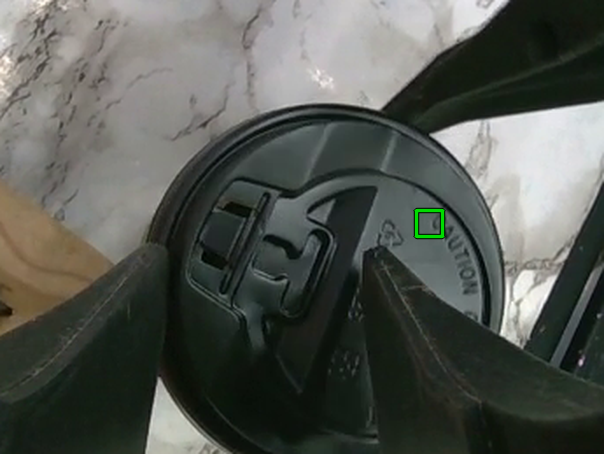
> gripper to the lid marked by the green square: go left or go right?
right
